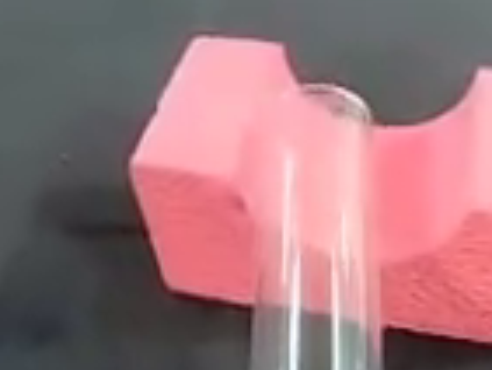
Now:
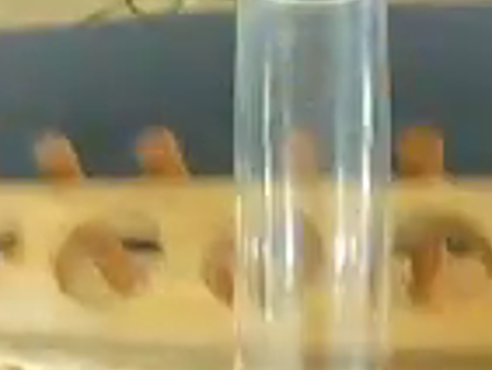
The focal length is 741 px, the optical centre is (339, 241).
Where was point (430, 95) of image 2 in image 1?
out of view
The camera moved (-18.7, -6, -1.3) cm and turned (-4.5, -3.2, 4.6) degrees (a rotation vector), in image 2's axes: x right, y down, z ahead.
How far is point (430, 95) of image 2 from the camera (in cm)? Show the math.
Same point in image 1: out of view, so can't triangulate
Estimated depth ≈ 26.9 cm
